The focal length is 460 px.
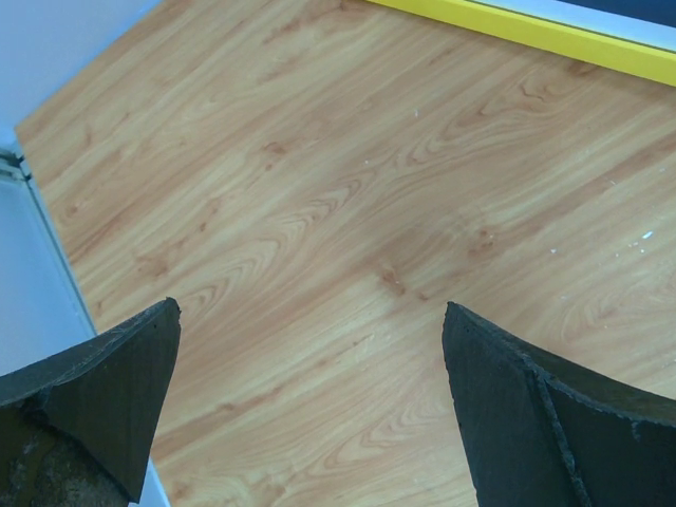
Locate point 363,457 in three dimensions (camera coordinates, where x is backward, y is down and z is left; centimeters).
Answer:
(-42.2, 19.0, -2.4)

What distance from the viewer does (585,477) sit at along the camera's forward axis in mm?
73

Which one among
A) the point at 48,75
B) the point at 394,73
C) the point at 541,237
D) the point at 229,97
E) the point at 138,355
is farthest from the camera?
the point at 48,75

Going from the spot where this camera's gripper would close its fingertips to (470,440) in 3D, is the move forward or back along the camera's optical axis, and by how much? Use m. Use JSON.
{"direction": "back", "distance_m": 0.025}

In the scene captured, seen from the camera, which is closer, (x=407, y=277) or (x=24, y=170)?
(x=407, y=277)

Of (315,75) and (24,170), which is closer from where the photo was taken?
(315,75)

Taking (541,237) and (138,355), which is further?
(541,237)

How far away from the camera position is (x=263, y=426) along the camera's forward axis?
45.0 cm

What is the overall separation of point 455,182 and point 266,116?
0.675 feet

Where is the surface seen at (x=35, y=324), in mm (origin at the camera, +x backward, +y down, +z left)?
(-497, 81, 344)

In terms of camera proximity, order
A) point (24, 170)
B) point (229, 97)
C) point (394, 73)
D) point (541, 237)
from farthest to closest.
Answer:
point (24, 170)
point (229, 97)
point (394, 73)
point (541, 237)

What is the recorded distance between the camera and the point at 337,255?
1.462ft

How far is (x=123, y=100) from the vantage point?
1.732ft

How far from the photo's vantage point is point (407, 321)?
423mm

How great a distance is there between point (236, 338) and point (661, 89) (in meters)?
0.439

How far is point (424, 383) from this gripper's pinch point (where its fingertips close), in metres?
0.296

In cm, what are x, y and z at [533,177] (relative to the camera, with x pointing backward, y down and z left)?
(-40.6, -6.6, -17.0)

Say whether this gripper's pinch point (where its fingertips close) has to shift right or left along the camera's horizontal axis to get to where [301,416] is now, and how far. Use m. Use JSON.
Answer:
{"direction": "left", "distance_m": 0.026}

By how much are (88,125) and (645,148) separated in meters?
0.581

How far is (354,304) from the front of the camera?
0.437 m

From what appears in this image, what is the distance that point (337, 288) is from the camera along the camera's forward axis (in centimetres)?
44.3

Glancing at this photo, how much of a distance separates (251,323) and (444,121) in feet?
0.888

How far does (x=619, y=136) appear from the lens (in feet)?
1.283

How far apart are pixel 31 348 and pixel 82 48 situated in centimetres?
35.2

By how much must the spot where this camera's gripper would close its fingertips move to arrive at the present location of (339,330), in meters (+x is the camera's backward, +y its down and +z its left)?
(-0.290, 0.055, -0.011)

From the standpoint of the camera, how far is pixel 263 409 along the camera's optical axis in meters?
0.451

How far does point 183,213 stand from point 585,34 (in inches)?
16.04
